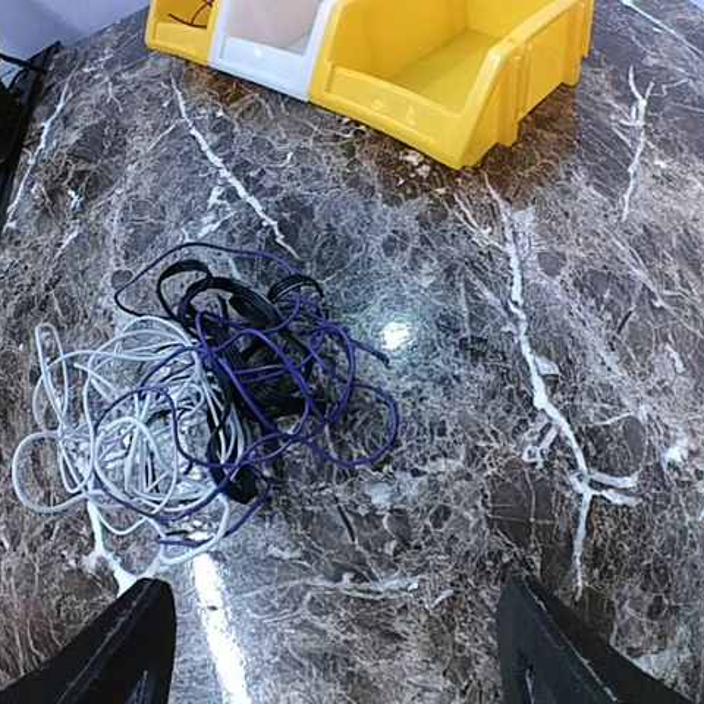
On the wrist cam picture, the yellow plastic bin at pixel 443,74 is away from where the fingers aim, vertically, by 0.131 metres up.
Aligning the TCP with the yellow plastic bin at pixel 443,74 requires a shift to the right.
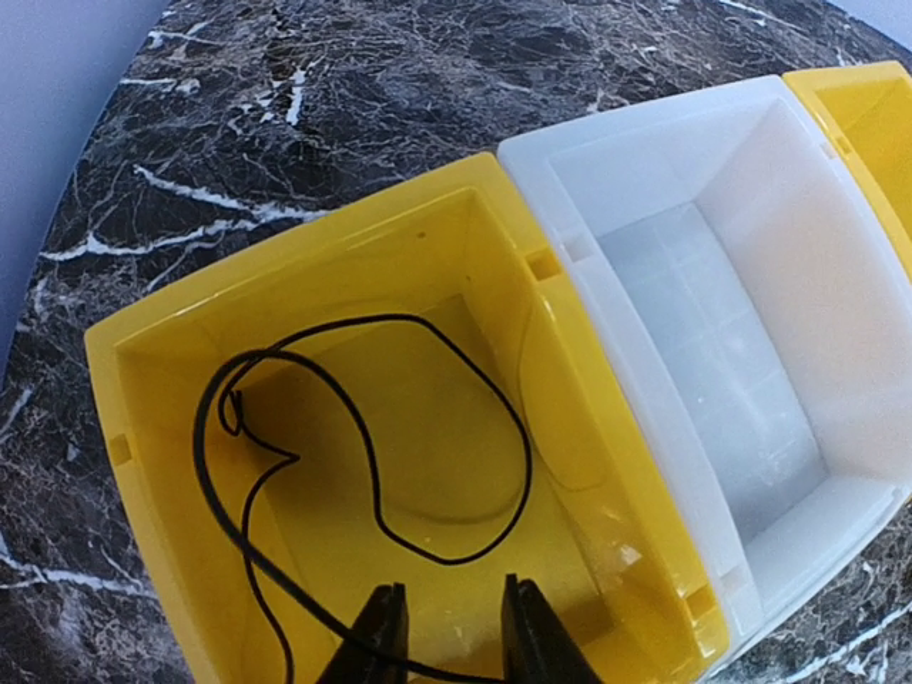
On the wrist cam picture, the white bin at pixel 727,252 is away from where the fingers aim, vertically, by 0.046 metres up.
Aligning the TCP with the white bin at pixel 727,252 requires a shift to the right.
